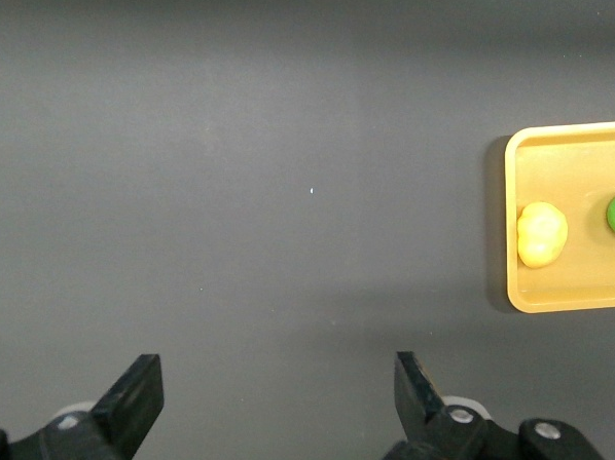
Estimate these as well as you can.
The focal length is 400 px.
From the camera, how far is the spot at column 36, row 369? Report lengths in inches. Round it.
Maybe 24 in.

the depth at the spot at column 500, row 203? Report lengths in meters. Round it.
The spot at column 500, row 203 sits about 0.59 m away.

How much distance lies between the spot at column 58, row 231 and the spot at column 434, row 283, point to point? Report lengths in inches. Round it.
Roughly 22 in.

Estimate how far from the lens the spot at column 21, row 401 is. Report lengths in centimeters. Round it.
The depth is 61 cm.

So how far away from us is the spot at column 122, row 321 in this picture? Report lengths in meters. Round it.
Roughly 0.60 m from the viewpoint.

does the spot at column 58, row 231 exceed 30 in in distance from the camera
no

